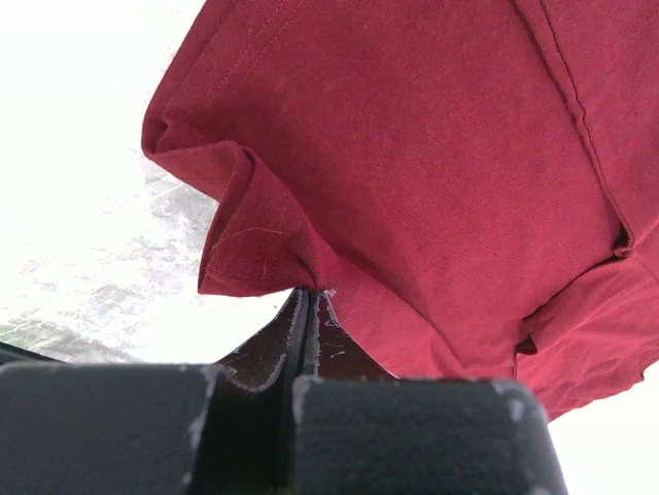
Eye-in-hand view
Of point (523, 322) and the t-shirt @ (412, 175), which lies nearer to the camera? The t-shirt @ (412, 175).
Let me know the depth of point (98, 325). 10 in.
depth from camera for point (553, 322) 14 in.
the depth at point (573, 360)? 17 in.
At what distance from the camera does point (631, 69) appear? 9 in.
